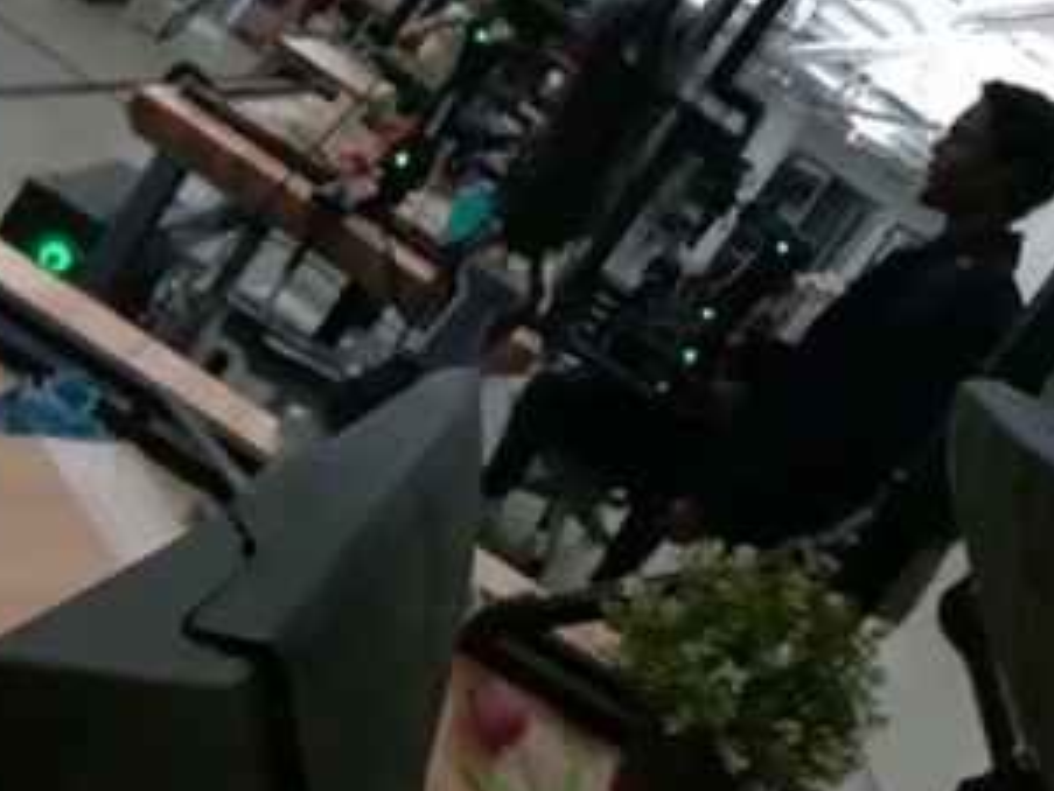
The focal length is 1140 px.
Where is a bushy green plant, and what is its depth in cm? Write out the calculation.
Location: (747, 666)
Opposite edges: (684, 558), (835, 778)
Apparent size = sqrt((835 - 684)^2 + (778 - 558)^2) = 267 px
Actual size: about 17.0 cm
Depth = focal length * actual size / apparent size = 1140 * 17.0 / 267 = 72.6 cm
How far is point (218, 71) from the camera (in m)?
2.227
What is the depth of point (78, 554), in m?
0.436
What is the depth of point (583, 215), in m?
0.818
